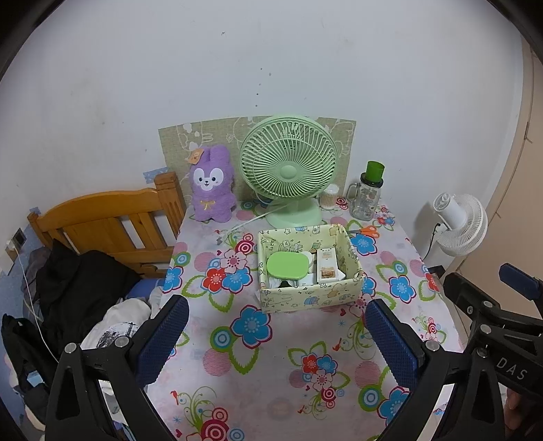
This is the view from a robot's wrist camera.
The depth at pixel column 249, row 367 is 12.7 in.
Judging by eye, pixel column 336, row 399 is 10.4 in from the camera.
Pixel column 239, row 325 is farther from the camera than pixel column 169, row 330 by 12.2 in.
The range from the camera to pixel column 419, row 312 is 15.0 in.
The image puts pixel column 396, row 302 at a depth of 16.3 in.
The segment joining pixel column 396, row 302 and pixel column 293, row 378 has a length of 11.6 in.
Pixel column 249, row 367 and pixel column 239, row 325 sit about 3.7 in from each other.
